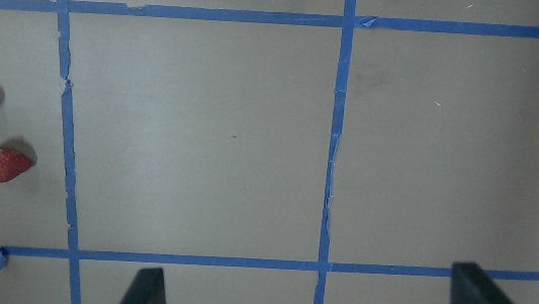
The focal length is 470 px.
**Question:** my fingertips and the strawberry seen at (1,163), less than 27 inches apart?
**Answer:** Yep.

